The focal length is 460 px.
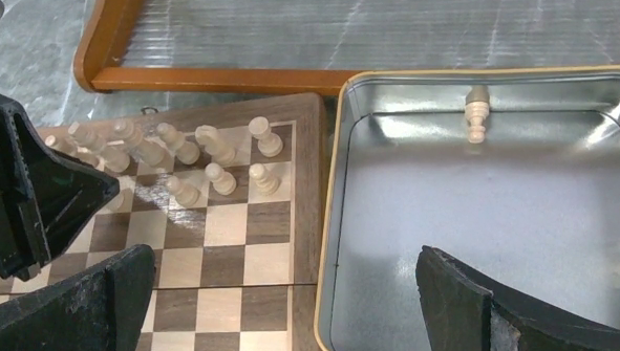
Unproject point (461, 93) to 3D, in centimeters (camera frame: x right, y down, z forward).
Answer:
(10.2, -5.5, 31.2)

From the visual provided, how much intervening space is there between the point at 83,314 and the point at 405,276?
0.748ft

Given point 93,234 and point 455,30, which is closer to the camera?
point 93,234

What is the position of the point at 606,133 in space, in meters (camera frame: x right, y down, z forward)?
(0.197, -0.028, 0.306)

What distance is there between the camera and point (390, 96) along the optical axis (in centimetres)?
32.4

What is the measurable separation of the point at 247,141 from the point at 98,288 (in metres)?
0.236

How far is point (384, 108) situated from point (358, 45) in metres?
0.076

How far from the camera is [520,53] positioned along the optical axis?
34.8 centimetres

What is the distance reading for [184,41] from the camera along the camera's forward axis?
1.403ft

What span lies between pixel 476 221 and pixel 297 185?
122 millimetres

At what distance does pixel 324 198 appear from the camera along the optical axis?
31.2 cm

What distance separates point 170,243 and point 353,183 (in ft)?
0.448

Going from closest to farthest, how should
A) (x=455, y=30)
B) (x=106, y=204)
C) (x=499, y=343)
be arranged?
(x=499, y=343) → (x=106, y=204) → (x=455, y=30)

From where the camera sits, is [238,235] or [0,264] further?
[238,235]

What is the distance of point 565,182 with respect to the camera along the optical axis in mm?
299

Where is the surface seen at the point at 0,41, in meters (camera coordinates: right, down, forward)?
(-0.334, -0.145, 0.489)

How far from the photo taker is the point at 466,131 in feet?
1.076

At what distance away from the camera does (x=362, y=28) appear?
38.9 centimetres

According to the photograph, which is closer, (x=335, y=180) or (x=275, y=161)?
(x=335, y=180)

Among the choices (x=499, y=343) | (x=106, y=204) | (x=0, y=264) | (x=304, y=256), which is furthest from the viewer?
(x=106, y=204)

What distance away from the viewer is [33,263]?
243 mm

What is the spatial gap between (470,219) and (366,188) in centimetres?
7.3

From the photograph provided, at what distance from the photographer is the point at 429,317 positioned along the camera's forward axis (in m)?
0.133
